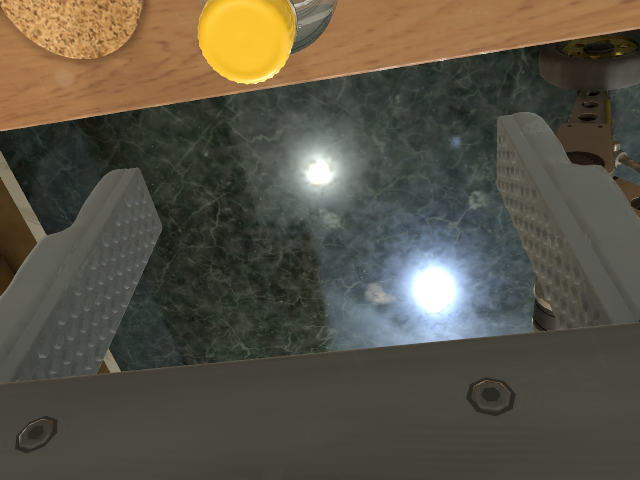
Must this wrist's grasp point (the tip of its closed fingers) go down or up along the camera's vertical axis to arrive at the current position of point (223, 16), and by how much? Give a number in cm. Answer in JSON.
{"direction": "up", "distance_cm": 5.4}

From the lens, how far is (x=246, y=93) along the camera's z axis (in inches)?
49.38

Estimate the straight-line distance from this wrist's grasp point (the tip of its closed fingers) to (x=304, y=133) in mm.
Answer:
1177

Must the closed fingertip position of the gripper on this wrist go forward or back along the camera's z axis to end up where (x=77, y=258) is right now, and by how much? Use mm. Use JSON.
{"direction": "back", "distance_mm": 33}

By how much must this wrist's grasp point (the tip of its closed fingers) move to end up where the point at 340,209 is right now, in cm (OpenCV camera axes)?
(5.2, -5.9, 127.1)

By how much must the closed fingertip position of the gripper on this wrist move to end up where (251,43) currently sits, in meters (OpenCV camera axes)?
(-0.022, -0.047, 0.034)

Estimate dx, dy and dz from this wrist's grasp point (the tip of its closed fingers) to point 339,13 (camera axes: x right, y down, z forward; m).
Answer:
(0.014, -0.136, 0.235)

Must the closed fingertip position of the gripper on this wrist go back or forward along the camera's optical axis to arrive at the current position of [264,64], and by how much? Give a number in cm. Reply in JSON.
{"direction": "forward", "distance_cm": 3.8}

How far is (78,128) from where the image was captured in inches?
51.67

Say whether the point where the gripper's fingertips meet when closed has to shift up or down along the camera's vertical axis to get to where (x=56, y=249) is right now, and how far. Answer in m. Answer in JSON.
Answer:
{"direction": "down", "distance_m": 0.019}

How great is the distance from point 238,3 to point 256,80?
0.082 feet

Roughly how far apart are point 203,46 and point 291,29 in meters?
0.029

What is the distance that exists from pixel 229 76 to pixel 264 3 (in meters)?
0.027

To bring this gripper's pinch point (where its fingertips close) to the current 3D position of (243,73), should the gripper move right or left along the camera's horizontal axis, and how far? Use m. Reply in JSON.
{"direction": "left", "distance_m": 0.025}

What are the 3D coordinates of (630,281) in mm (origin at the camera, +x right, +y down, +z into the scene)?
(47, 6, 85)

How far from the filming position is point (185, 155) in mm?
1346

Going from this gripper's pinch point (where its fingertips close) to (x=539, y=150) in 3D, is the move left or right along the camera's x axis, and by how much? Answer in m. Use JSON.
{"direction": "right", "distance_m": 0.048}

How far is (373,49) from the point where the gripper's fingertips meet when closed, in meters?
0.277

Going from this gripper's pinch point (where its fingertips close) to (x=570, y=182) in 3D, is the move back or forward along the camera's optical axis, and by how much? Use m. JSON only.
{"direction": "back", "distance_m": 0.042}

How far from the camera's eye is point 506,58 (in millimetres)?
1196
